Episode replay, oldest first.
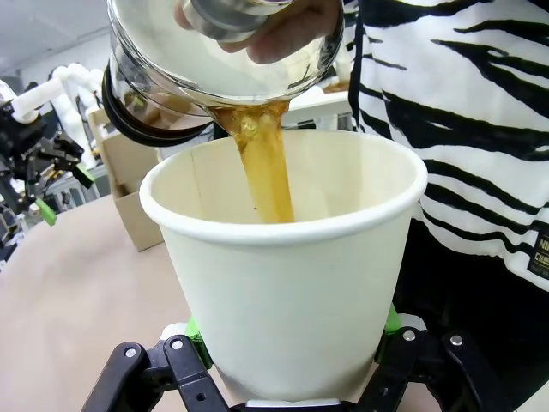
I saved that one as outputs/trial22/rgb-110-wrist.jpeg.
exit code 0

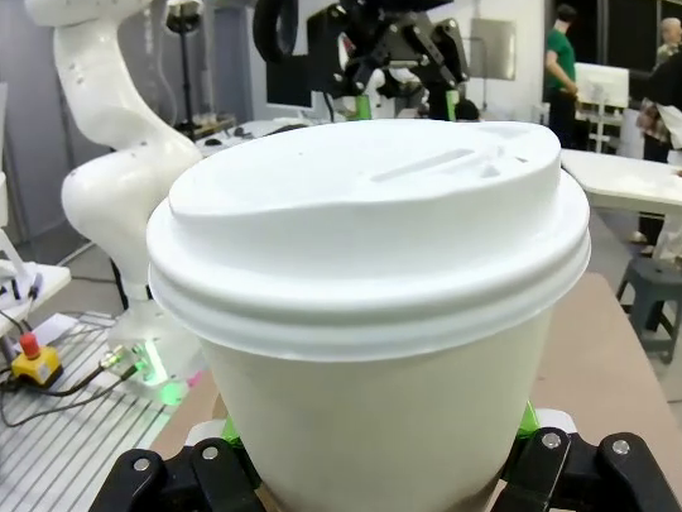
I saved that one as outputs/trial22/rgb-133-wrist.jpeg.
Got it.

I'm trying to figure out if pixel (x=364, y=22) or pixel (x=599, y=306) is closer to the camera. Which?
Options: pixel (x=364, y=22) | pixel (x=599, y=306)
pixel (x=364, y=22)
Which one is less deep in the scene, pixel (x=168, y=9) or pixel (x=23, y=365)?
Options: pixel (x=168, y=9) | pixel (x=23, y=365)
pixel (x=23, y=365)
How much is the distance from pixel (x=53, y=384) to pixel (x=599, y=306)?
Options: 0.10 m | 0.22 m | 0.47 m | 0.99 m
0.99 m
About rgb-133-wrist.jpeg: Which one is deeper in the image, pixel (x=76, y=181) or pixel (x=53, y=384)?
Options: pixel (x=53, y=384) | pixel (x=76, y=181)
pixel (x=53, y=384)
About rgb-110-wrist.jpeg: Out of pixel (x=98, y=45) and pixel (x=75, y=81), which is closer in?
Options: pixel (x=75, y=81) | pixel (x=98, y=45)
pixel (x=75, y=81)
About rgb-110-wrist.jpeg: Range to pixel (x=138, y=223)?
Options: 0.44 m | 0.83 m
0.44 m
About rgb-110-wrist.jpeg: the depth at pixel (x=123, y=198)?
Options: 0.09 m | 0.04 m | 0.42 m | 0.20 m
0.42 m
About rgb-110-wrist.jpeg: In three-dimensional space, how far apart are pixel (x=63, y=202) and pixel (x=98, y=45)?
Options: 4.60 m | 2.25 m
4.60 m
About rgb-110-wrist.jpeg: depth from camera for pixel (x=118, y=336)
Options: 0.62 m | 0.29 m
0.29 m
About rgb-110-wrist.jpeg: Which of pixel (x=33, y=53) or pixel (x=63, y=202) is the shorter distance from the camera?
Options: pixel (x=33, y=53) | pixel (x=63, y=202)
pixel (x=63, y=202)
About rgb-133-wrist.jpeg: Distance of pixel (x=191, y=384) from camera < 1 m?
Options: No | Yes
Yes
